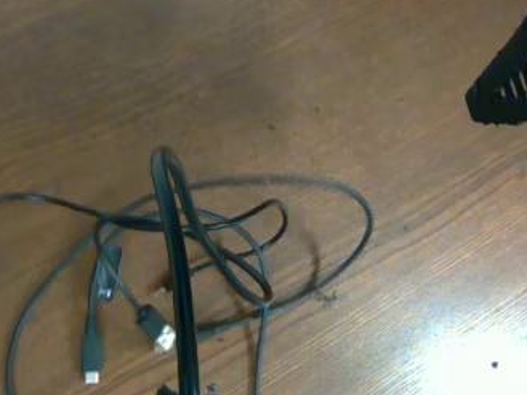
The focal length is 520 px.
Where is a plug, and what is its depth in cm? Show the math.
Pixel: (154, 325)
Opposite edges: (143, 306), (170, 349)
Apparent span = √((170 - 143)² + (349 - 306)²) = 51 px
Real span ≈ 3.2 cm
Distance from the camera = focal length × real span / apparent span = 520 × 3.2 / 51 = 32.6 cm
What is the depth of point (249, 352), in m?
0.339
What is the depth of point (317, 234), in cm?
36.5
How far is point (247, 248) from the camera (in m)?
0.354
